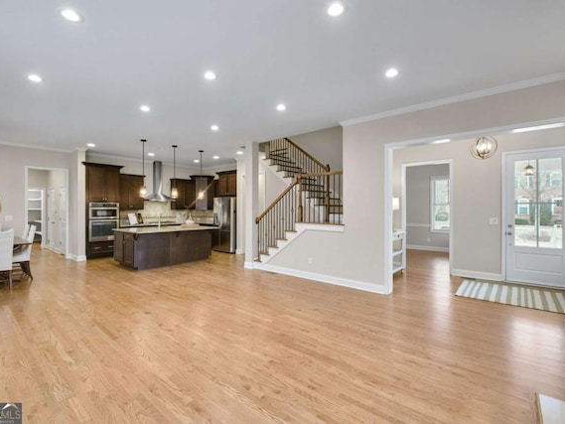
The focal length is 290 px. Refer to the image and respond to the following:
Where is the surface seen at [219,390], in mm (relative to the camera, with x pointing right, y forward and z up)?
(-482, 2181, -1372)

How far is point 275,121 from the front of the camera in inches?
201

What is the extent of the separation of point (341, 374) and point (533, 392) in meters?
1.42

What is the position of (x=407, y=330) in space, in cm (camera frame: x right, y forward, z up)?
(143, 331, -136)

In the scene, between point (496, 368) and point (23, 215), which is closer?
point (496, 368)

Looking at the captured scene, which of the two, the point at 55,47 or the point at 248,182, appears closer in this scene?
the point at 55,47

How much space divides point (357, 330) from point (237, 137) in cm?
456

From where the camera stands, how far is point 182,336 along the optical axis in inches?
122

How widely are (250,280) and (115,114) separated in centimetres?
373

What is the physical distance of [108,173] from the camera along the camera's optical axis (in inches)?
309

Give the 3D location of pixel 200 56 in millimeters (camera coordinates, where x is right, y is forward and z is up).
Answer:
(-836, 2868, 1577)

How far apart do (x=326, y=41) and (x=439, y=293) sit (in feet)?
13.7

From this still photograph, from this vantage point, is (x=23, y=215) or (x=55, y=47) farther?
(x=23, y=215)

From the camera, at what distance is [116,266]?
669 cm

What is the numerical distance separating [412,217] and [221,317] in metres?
8.09

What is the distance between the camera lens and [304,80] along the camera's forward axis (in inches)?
136

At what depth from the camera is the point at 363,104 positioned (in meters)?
4.27

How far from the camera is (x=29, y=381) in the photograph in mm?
2229

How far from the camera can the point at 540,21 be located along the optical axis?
7.80ft

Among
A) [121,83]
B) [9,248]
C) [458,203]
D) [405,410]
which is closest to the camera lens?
[405,410]

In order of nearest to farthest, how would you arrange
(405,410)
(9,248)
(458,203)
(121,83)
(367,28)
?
(405,410), (367,28), (121,83), (9,248), (458,203)

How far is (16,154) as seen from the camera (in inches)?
260

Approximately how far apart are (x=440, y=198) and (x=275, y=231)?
19.2 ft
